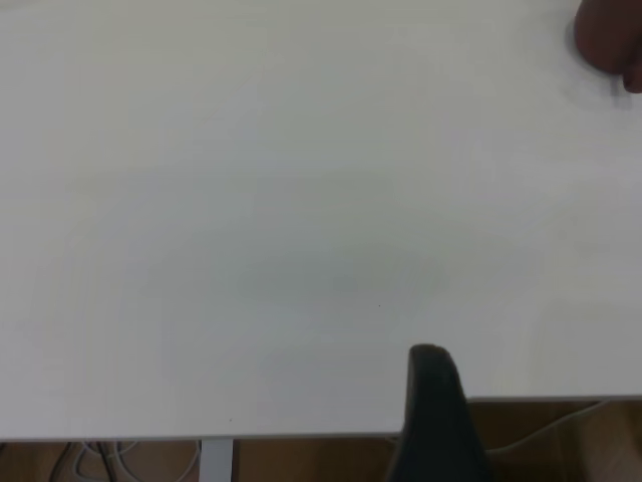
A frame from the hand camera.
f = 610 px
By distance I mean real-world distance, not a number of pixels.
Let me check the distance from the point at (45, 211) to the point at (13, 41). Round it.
My estimate is 8 inches.
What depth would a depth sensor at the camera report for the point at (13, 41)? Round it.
Looks like 24 inches.
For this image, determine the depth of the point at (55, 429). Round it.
The camera is 18 inches from the point at (55, 429).
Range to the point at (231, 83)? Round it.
I'd say 23 inches.
